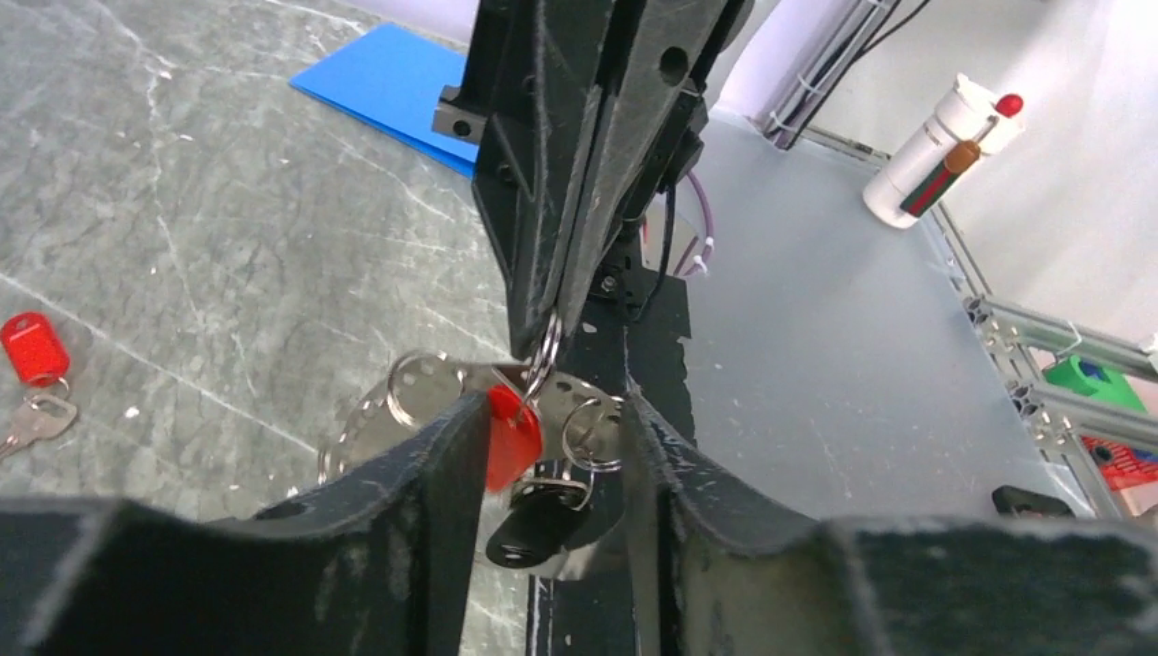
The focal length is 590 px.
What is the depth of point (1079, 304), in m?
1.308
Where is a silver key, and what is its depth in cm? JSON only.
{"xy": [45, 413], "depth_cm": 29.5}
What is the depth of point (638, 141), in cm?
14.6
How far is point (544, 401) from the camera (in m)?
0.150
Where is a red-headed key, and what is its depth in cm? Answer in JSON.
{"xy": [516, 436], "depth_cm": 14.6}
